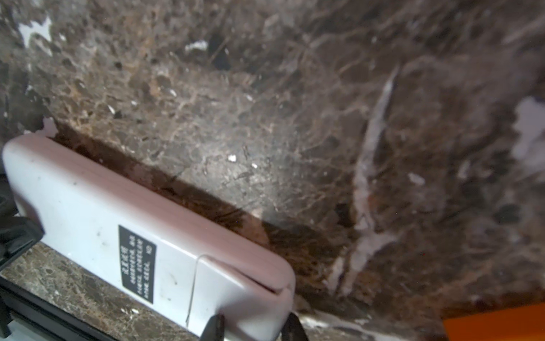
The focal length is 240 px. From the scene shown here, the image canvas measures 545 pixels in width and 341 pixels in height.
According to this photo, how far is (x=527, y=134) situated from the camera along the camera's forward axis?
63 mm

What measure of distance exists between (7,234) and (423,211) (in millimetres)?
160

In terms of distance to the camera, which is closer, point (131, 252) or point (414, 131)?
point (414, 131)

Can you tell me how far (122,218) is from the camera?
8.3cm

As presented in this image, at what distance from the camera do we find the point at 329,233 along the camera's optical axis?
0.277 feet

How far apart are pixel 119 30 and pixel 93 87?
0.082ft

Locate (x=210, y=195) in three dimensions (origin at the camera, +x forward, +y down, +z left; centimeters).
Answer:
(9.3, 1.0, 2.5)

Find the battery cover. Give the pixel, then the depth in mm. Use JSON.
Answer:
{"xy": [235, 300], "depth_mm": 80}

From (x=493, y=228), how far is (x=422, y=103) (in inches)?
1.50

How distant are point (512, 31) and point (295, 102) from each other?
4.7 centimetres

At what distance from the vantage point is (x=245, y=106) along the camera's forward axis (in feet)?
0.255

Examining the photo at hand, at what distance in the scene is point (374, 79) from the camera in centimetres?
6.7

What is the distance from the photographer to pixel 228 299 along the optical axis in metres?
0.081

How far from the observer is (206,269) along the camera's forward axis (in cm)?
7.9

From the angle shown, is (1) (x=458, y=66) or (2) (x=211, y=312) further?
(2) (x=211, y=312)

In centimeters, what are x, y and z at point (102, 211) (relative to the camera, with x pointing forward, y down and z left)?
(8.5, 1.5, 6.4)

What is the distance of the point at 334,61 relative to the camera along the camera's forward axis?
6.8 cm
